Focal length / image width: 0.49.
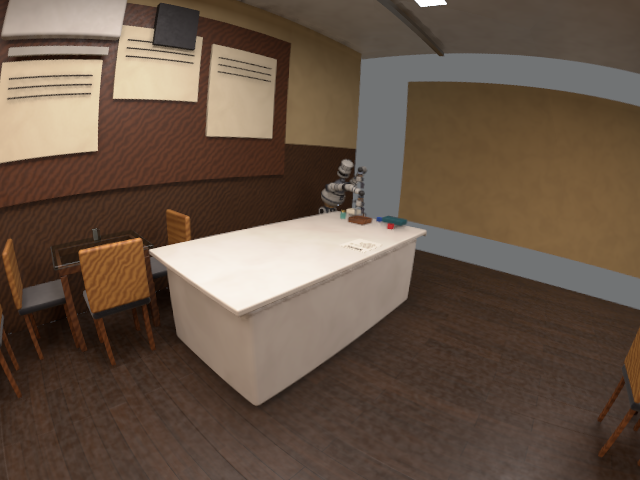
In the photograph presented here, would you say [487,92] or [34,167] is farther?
[487,92]

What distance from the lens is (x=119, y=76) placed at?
2.033 metres

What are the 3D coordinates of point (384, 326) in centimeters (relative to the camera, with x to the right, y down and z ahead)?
(55.8, 74.9, 258.3)

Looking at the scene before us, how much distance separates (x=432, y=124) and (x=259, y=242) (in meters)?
5.380

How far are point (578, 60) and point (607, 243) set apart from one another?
3.459 m

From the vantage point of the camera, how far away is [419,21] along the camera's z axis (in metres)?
3.024

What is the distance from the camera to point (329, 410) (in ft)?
5.357

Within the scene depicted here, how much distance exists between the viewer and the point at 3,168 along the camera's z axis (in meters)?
1.467

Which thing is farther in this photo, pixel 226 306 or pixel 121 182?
pixel 121 182

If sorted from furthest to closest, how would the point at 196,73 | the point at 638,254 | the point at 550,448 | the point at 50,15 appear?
the point at 638,254, the point at 196,73, the point at 50,15, the point at 550,448

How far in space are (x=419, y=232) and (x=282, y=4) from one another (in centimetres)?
298.6

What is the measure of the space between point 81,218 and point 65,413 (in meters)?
1.644

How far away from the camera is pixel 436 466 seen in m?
1.209

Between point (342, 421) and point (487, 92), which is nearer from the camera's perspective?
point (342, 421)

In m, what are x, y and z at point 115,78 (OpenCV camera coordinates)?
(-1.755, -1.386, 2.012)

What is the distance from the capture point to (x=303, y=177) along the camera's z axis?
425.7 centimetres

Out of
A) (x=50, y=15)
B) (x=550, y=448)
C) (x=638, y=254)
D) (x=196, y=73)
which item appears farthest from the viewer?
(x=638, y=254)

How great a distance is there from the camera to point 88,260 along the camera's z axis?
1.489m

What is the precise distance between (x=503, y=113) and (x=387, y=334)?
5166 mm

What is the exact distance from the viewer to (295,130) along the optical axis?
392.7cm

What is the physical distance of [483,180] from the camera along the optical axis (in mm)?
5615

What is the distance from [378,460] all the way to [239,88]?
11.411ft

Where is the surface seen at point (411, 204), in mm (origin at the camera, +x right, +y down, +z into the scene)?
(2063, -800, 6775)
